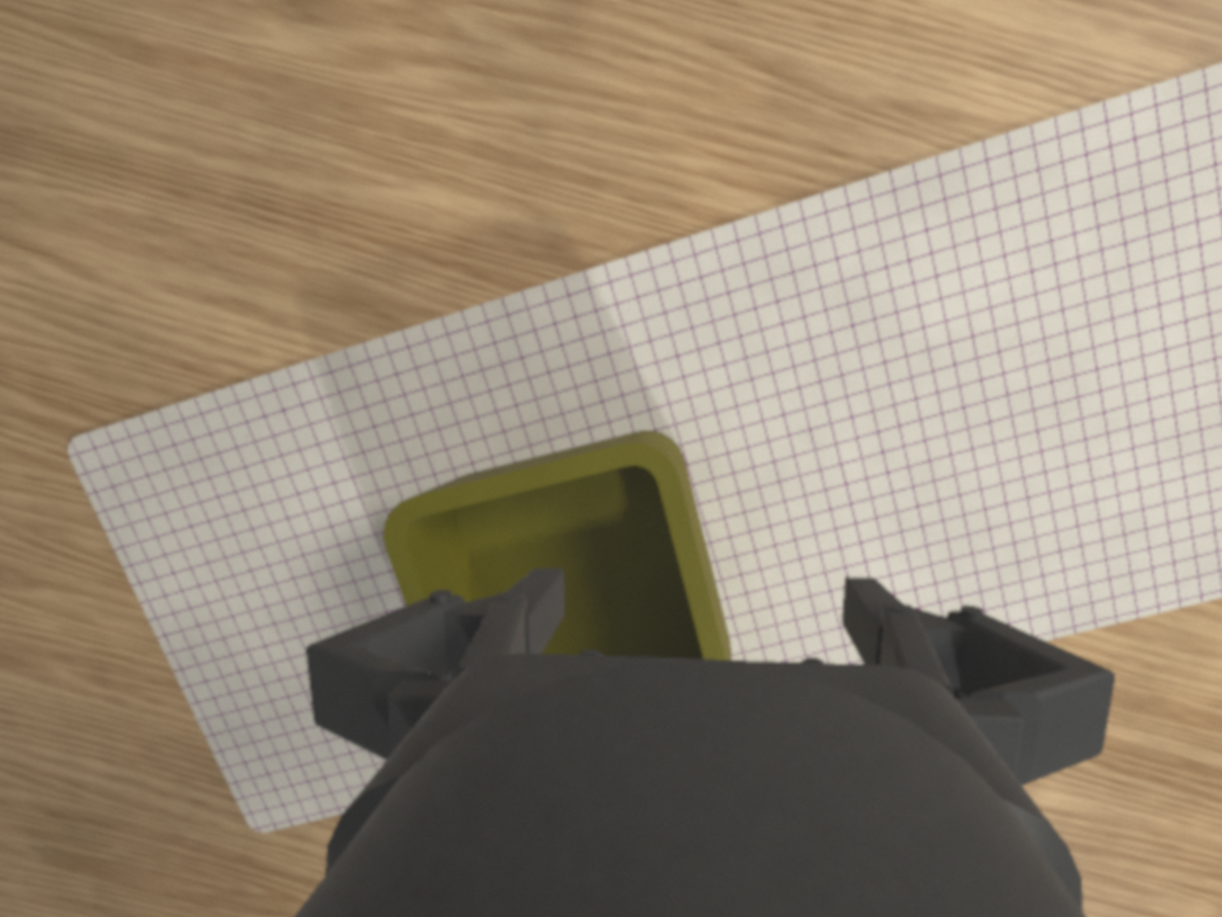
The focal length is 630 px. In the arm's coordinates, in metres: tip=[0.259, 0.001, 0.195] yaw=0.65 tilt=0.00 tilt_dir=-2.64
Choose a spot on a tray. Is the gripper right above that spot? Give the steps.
Tray: pixel (580, 538)
Where the gripper would land: (704, 510)
Gap right in the picture ≈ -0.052 m
Gap up in the picture ≈ -0.013 m
Picture right, in the arm's axes = (cos(yaw), sin(yaw)) = (cos(0.65), sin(0.65)) = (0.796, 0.605)
Picture up, in the arm's axes = (-sin(yaw), cos(yaw)) = (-0.605, 0.796)
Move = gap right * picture right + gap up * picture up = -0.052 * (0.796, 0.605) + (-0.013) * (-0.605, 0.796) = (-0.034, -0.042) m
New position = tip + move = (0.259, 0.001) + (-0.034, -0.042) = (0.225, -0.041) m
Length of the move = sqrt((-0.034)^2 + (-0.042)^2) = 0.054 m
Lined up (within 0.02 m)? 0.054 >= 0.02, so no
